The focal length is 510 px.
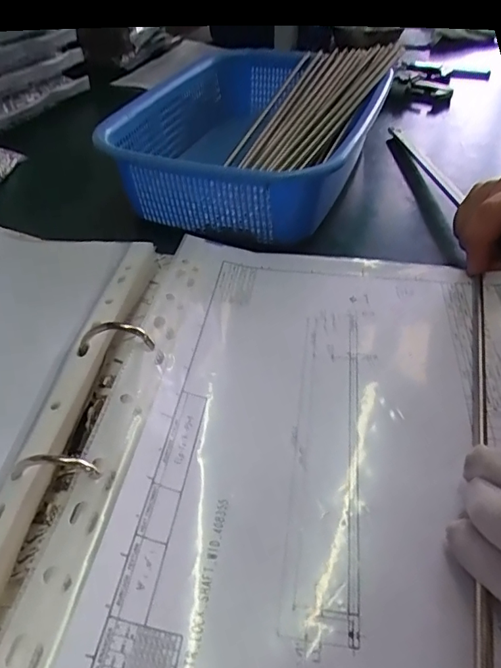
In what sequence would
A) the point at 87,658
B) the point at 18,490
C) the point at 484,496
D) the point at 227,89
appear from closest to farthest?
the point at 87,658, the point at 484,496, the point at 18,490, the point at 227,89

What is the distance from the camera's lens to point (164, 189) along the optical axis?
39.1 centimetres

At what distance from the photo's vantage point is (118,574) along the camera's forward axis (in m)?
0.19

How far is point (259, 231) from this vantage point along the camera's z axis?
1.286ft

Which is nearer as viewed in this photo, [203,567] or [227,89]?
[203,567]

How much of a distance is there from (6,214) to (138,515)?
0.42 meters

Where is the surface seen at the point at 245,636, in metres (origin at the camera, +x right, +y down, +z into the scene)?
(-0.002, 0.110, 0.184)

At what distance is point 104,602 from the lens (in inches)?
7.18

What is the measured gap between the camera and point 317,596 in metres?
0.19

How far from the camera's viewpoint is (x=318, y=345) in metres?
0.29

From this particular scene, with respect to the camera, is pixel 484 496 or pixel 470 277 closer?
pixel 484 496

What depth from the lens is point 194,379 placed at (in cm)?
26.7

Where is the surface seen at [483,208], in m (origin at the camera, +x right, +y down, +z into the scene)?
(0.146, -0.079, 0.318)

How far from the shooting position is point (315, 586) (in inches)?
7.64

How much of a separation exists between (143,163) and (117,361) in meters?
0.16

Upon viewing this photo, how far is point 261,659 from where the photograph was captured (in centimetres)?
17.8

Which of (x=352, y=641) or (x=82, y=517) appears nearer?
(x=352, y=641)

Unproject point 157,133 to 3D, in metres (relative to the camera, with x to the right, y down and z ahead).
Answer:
(-0.089, -0.192, 0.482)

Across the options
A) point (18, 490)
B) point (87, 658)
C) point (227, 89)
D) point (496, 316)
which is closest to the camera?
point (87, 658)

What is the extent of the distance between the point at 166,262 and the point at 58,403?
0.17 m

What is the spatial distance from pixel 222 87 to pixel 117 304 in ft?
1.17

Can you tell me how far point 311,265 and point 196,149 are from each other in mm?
262

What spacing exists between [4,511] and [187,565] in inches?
3.18
